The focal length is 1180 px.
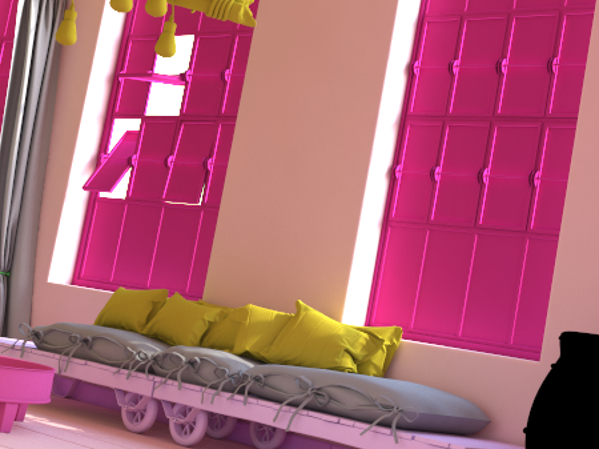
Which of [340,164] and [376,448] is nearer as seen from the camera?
[376,448]

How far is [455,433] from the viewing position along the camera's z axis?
543cm

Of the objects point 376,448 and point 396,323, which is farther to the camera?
point 396,323

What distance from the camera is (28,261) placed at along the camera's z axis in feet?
26.8

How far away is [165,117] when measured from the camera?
792 cm

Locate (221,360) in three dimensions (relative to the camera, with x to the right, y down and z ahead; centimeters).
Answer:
(-38, 66, 581)

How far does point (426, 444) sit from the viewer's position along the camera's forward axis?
484 centimetres

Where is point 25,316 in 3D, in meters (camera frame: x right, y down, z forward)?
(-1.83, 0.62, 8.08)

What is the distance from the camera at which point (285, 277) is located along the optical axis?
6641mm

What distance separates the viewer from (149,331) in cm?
658

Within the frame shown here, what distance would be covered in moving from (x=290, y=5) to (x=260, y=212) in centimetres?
125

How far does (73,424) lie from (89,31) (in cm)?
326

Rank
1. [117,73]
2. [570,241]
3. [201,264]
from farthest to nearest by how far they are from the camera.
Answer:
[117,73] > [201,264] > [570,241]

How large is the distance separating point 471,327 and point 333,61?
1751mm

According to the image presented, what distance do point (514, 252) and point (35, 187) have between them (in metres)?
3.73

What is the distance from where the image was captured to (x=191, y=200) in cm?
754

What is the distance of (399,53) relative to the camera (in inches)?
257

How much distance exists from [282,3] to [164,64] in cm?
747

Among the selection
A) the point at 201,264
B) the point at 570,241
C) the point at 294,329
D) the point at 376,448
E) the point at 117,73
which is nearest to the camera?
the point at 376,448

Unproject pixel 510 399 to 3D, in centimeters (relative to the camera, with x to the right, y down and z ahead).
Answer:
(100, 83, 555)

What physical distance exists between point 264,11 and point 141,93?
4.42ft

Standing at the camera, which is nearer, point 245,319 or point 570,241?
point 570,241

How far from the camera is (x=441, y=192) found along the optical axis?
248 inches
